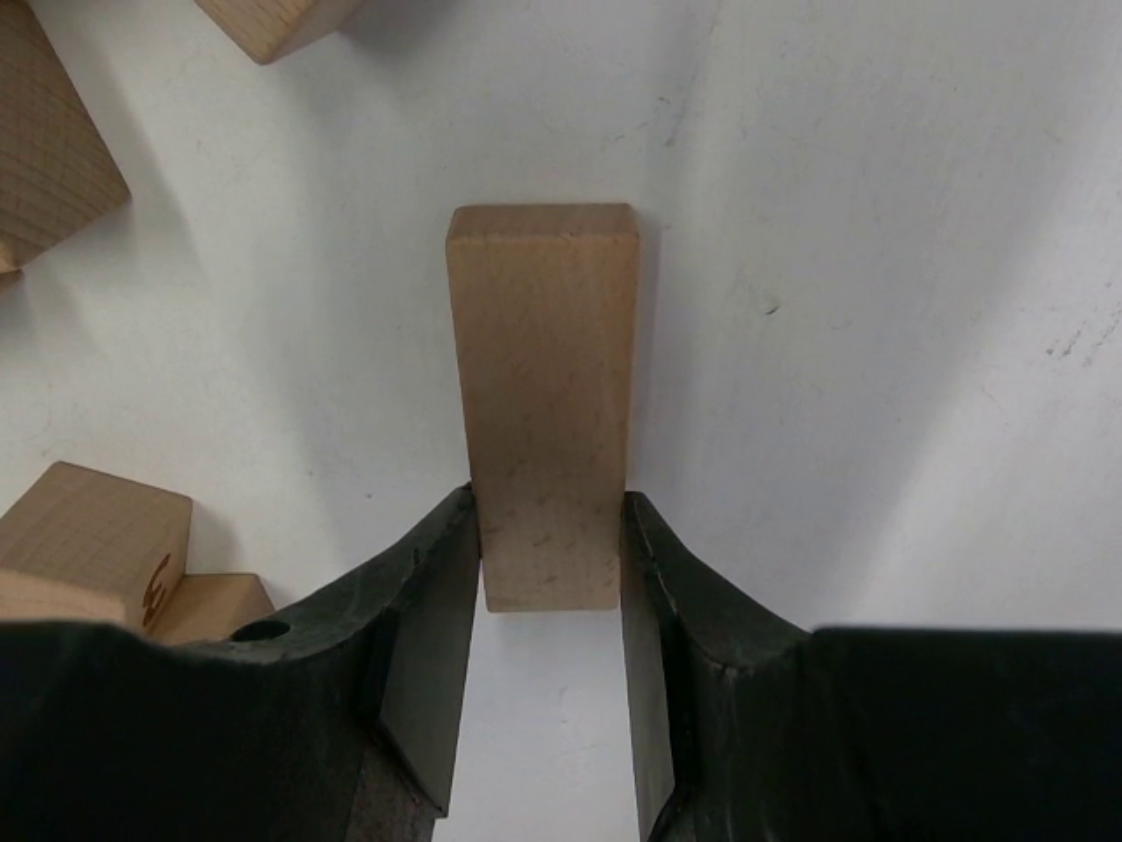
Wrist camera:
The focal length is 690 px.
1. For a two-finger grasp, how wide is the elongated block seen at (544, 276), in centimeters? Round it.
3 cm.
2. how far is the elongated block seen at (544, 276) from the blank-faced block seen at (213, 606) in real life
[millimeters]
122 mm.
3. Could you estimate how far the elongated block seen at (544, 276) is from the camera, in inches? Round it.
4 in.
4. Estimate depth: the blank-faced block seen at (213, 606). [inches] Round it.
7 in.
